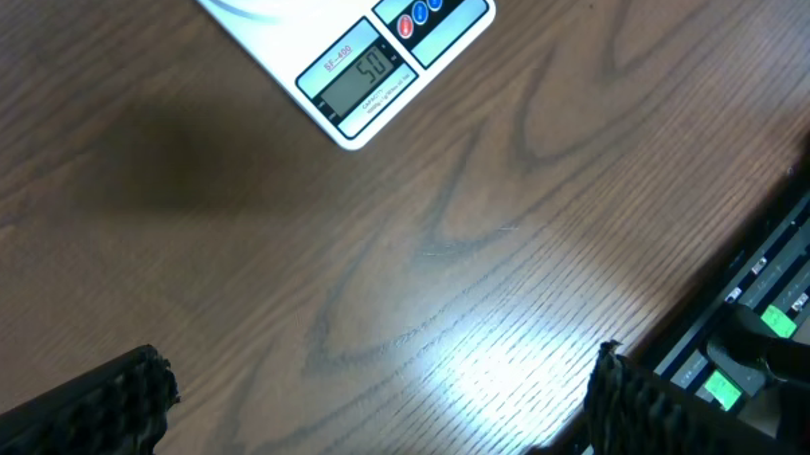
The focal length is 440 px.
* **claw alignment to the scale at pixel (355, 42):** 19 millimeters left, 54 millimeters up
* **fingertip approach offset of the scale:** 250 millimeters
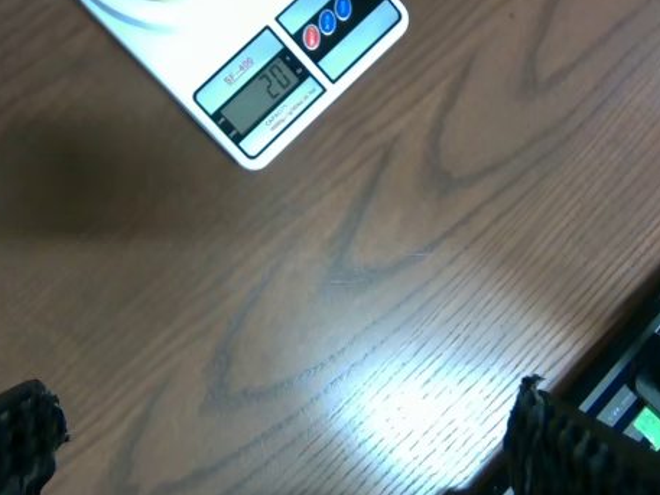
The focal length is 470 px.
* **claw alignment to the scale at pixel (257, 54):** 19 millimeters left, 53 millimeters up
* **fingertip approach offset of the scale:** 250 millimeters
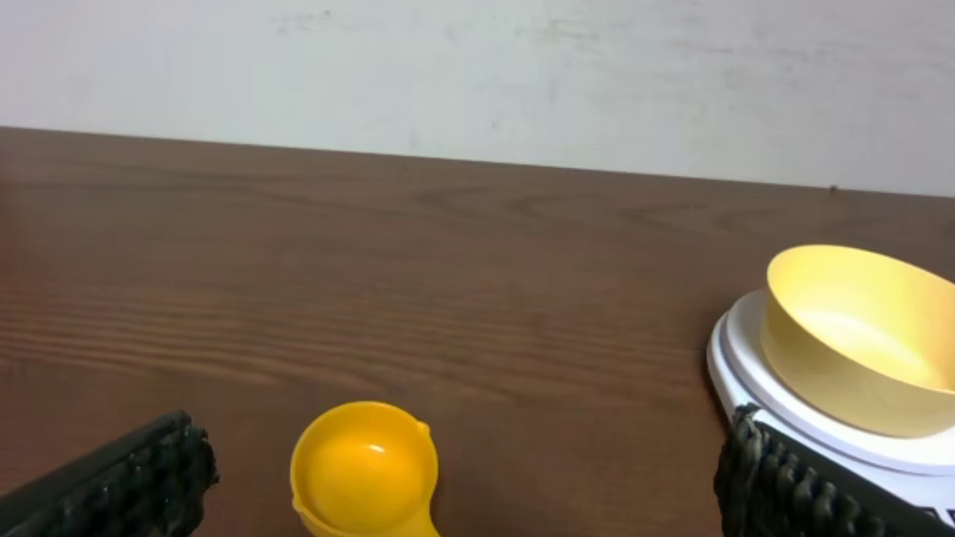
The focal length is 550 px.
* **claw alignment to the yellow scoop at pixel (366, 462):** 50 millimeters left, 133 millimeters down
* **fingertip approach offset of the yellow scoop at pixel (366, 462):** 123 millimeters
